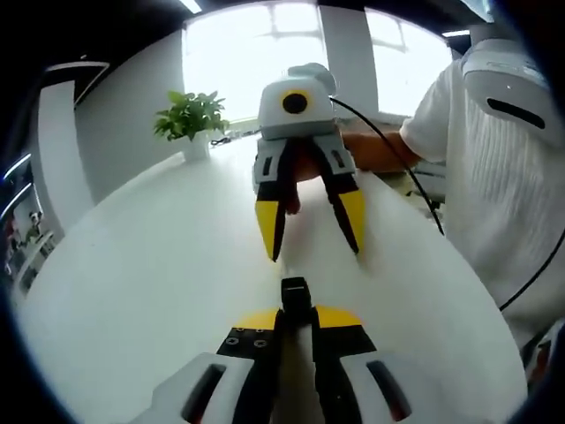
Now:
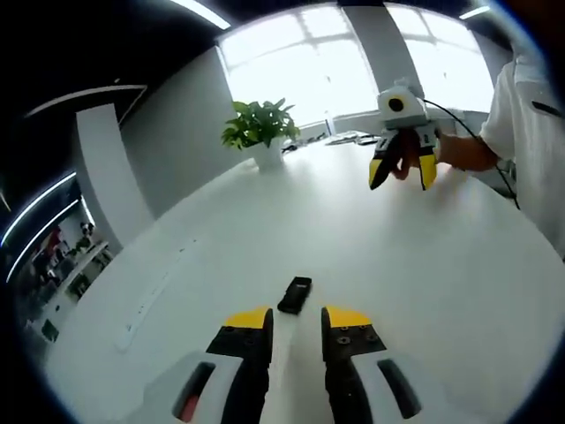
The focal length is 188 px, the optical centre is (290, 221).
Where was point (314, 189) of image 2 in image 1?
[207, 188]
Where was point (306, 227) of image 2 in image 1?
[174, 229]
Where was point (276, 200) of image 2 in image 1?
[173, 197]
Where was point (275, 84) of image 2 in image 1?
[229, 74]
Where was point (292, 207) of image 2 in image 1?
[178, 206]
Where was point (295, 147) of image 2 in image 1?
[228, 140]
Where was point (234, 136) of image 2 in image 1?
[164, 127]
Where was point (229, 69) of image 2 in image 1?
[187, 54]
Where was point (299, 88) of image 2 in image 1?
[251, 80]
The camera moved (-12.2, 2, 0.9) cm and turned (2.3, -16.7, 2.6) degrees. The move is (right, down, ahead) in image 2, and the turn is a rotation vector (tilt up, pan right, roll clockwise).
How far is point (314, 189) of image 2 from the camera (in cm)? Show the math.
Same point in image 1: (207, 188)
Lens distortion: too large to triangulate
Depth by eye ~ 40.9 cm
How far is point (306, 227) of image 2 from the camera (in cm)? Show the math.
Same point in image 1: (174, 229)
Lens distortion: too large to triangulate
Depth by eye ~ 27.7 cm
